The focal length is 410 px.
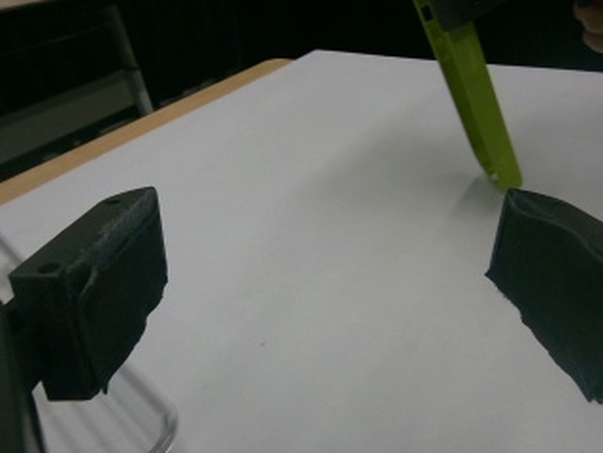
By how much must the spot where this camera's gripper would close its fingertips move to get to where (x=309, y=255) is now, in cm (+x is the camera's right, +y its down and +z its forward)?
(-0.4, 1.7, 16.1)

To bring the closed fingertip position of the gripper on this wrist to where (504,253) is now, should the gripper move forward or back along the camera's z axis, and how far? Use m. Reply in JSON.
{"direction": "back", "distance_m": 0.018}

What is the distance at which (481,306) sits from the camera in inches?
8.87

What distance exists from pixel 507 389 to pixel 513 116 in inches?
12.18

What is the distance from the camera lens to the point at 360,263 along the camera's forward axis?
0.262 metres

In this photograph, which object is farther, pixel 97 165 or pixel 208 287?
pixel 97 165

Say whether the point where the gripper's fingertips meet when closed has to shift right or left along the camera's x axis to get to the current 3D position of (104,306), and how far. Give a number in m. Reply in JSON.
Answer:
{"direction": "left", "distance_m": 0.046}

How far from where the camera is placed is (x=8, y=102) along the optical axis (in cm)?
146.3

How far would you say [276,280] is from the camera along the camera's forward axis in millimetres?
258

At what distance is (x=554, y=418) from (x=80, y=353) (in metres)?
0.190

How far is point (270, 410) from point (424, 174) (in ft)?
0.748

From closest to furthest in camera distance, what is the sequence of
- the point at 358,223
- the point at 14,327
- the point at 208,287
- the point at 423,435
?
the point at 14,327 → the point at 423,435 → the point at 208,287 → the point at 358,223

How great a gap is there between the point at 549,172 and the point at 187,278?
287 millimetres

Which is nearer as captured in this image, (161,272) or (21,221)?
(161,272)

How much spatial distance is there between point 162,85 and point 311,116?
2.158 meters

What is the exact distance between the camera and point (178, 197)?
35.0 cm

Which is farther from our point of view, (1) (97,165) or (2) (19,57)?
(2) (19,57)

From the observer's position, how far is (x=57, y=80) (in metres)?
1.567

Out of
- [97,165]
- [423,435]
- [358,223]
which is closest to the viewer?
[423,435]

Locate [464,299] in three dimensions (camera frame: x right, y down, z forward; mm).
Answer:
(92, 41, 231)

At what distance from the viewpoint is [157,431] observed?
0.188 metres

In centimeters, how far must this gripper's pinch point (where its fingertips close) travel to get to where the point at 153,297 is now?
4.9

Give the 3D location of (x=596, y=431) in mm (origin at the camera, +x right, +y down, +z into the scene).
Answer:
(122, 85, 168)

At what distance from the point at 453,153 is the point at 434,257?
5.54 inches

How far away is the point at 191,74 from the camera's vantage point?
8.058 feet

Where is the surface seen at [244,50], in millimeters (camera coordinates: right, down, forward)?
(-211, -647, 1497)

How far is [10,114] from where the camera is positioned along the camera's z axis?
147.6 centimetres
